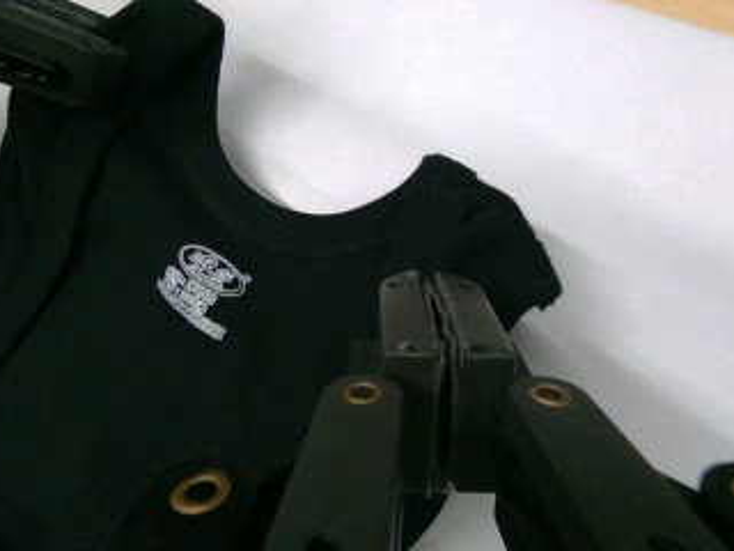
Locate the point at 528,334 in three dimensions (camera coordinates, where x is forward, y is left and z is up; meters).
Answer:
(0.145, -0.047, -0.017)

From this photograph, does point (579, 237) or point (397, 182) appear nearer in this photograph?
point (579, 237)

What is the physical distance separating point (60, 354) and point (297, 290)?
3.27 inches

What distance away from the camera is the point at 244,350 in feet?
0.494

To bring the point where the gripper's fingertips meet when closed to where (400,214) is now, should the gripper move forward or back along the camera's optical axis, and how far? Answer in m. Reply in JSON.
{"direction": "forward", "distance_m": 0.046}

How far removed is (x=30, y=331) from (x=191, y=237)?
0.064 metres

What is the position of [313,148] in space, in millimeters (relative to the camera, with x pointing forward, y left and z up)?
(195, 21, 50)

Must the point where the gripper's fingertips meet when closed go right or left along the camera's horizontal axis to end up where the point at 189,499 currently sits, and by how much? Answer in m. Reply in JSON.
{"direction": "left", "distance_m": 0.031}

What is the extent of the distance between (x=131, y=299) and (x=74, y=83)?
72 millimetres

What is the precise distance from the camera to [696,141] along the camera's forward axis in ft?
0.541

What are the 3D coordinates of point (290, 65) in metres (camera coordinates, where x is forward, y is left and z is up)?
(0.221, 0.034, 0.093)

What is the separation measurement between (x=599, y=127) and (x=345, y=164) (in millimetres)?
92

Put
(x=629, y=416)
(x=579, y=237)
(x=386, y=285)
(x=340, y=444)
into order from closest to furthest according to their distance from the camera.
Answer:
(x=340, y=444)
(x=386, y=285)
(x=629, y=416)
(x=579, y=237)

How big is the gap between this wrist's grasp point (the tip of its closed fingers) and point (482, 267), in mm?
21

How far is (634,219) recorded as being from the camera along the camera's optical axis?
6.12 inches

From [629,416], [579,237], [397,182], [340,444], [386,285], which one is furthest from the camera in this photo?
[397,182]

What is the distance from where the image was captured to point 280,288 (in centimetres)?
16.3

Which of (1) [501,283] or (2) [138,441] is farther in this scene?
(2) [138,441]

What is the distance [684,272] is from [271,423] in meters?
0.125

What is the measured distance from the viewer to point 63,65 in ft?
0.517

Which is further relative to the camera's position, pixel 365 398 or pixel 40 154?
pixel 40 154

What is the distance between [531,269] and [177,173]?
13.5cm

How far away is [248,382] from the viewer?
0.467ft

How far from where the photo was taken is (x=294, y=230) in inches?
6.74

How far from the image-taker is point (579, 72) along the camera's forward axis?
189 mm

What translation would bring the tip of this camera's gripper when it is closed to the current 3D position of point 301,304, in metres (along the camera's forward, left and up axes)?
(0.045, 0.031, -0.002)

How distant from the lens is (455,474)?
0.078 metres
